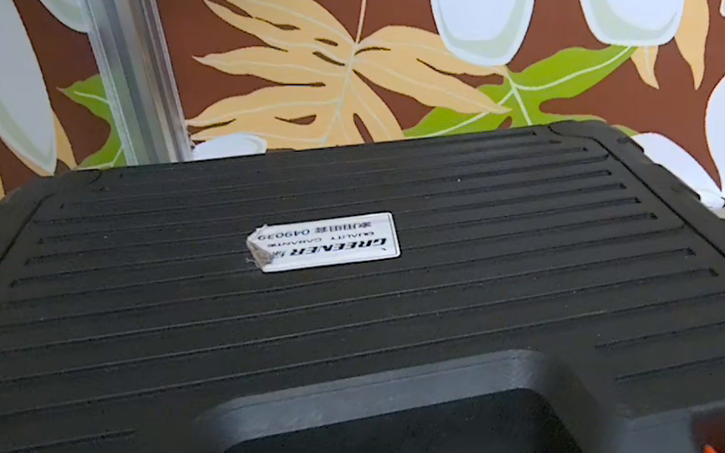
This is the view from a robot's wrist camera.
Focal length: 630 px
Tell me the distance from the camera to the spot at (82, 47). I need it in centimeters. Round it.

About 52 centimeters

Please tell me the depth of the spot at (578, 264) as seen from the camera. I need it in centimeters. Round it.

About 25 centimeters

Taking 30 centimeters as the threshold, is the spot at (658, 153) beyond it from the camera?

Yes

Which of the spot at (539, 62) and the spot at (125, 294) is the camera farther from?

The spot at (539, 62)

Could you figure out which of the spot at (261, 114) and the spot at (215, 202) is farther away?

The spot at (261, 114)

In three-dimensional space, how far apart are the spot at (658, 153) and the spot at (578, 264) in centimeters? Round it.

About 28 centimeters

I need the actual distance from the spot at (539, 62) to the spot at (82, 47), not the on-screen one. I need it in centimeters. Round it.

About 33 centimeters

Measure how far the spot at (261, 114) and the spot at (125, 294) are from each other. I need it in centimeters. Round it.

About 31 centimeters

